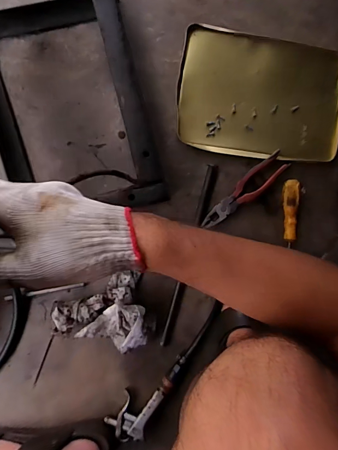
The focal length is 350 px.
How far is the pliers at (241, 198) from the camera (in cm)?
63.8
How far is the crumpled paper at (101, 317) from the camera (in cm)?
59.7
